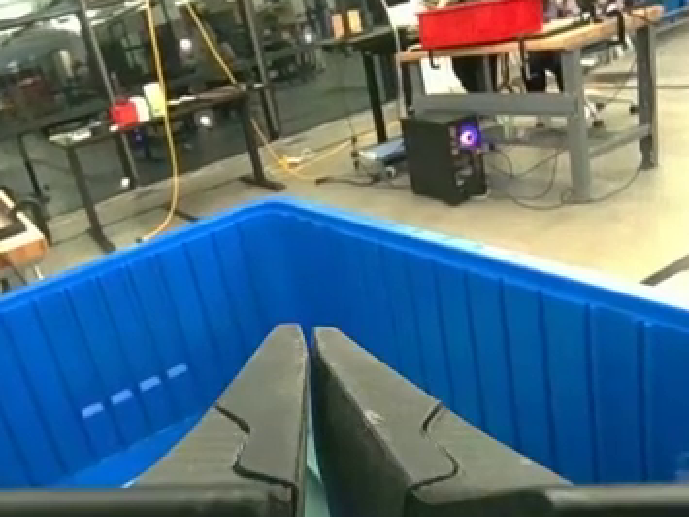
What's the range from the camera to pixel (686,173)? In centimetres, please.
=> Roughly 345.0 centimetres from the viewpoint.
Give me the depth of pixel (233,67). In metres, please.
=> Depth: 5.125 metres.
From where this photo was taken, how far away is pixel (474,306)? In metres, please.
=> Its depth is about 0.469 metres.
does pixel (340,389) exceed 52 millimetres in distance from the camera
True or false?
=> True.
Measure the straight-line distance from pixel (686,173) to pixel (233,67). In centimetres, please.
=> About 334.2 centimetres apart.
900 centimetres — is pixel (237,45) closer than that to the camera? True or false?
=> True.
